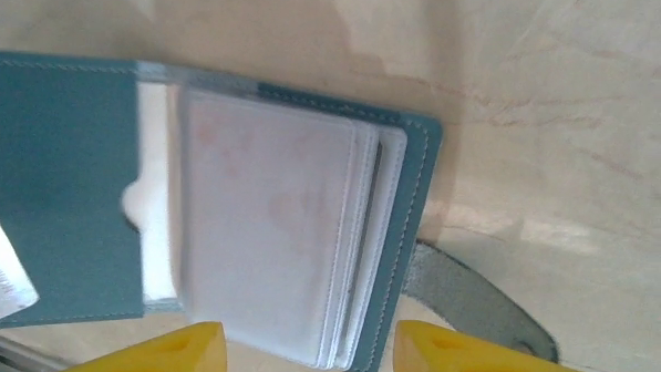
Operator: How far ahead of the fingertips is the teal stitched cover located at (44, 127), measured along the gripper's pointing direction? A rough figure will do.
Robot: 0.06 m.
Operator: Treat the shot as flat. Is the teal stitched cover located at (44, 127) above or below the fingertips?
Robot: Above.
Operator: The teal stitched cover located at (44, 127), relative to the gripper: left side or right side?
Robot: Left.
